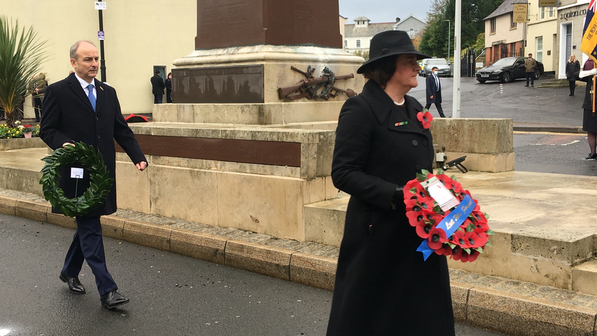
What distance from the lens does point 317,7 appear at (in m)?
9.35

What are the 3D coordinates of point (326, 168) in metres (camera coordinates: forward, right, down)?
(6.68, 0.29, 0.00)

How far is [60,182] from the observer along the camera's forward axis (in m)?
5.45

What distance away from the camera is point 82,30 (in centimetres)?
2892

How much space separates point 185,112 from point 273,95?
1.67 meters

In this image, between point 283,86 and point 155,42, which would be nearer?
point 283,86

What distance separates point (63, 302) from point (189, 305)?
1.10m

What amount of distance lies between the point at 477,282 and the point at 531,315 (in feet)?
1.99

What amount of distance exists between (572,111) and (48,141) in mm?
22146

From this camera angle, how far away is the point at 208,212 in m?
7.45

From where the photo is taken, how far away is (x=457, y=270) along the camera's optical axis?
5.22 meters

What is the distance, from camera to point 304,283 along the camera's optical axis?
5848 millimetres

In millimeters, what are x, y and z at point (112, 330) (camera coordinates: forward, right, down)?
(4793, -1399, 1217)

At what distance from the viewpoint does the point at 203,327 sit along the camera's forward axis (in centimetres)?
482

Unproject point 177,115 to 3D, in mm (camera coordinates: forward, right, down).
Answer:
(9750, -1855, -804)

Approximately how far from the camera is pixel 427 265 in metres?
3.09

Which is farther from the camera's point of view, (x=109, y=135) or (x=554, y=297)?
(x=109, y=135)

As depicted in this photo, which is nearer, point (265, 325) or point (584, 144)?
point (265, 325)

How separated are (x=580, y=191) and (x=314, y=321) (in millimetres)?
4055

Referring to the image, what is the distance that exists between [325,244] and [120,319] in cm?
215

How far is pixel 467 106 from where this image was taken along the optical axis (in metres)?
27.9

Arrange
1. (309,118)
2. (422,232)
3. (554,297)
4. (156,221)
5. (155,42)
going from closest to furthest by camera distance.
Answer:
(422,232)
(554,297)
(156,221)
(309,118)
(155,42)

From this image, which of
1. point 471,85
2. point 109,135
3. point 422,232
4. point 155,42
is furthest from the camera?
point 471,85
